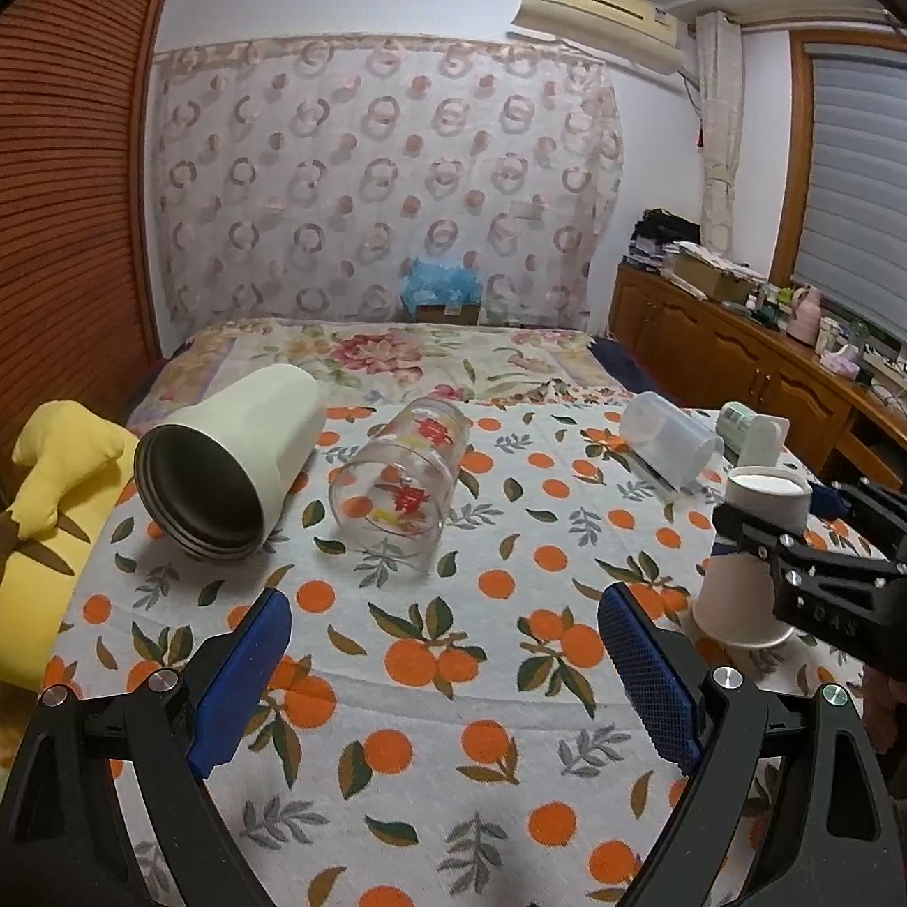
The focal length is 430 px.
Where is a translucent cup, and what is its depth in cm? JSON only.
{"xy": [394, 492], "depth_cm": 29.3}
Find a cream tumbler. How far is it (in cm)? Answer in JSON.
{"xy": [215, 470], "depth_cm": 25.7}
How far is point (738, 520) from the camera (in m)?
0.173
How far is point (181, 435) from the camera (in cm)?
22.2
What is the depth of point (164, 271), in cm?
162.4
